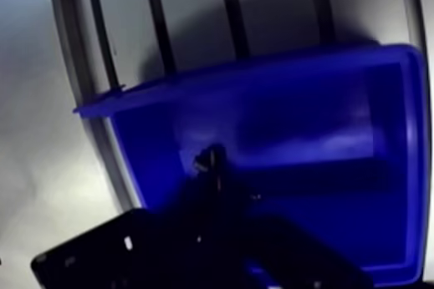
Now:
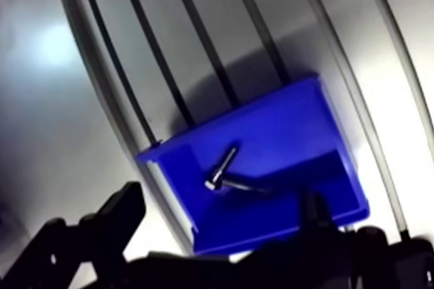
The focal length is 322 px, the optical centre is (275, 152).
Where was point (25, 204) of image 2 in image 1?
out of view
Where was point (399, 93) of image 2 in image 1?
out of view
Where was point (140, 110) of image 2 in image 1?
[106, 37]
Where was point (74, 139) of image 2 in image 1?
[19, 62]
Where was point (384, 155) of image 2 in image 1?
[430, 178]
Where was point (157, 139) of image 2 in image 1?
[120, 83]
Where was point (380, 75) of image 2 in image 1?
out of view
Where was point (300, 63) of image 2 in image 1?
[356, 20]
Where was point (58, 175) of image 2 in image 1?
out of view
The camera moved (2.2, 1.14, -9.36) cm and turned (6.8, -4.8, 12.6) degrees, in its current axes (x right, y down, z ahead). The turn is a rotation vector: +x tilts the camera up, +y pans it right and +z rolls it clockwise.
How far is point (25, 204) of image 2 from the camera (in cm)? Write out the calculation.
In image 1: out of view, so can't triangulate
Depth ≈ 38.6 cm
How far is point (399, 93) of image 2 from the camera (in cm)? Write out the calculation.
In image 1: out of view, so can't triangulate
Depth ≈ 24.8 cm
